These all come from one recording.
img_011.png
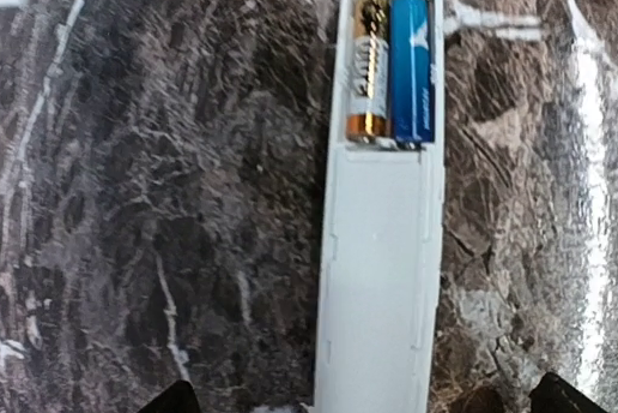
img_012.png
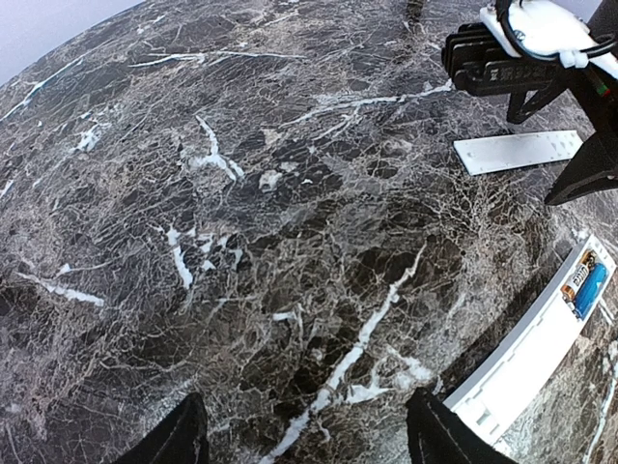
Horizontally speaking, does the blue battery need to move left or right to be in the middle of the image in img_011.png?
Left
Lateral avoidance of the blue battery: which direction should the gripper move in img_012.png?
Left
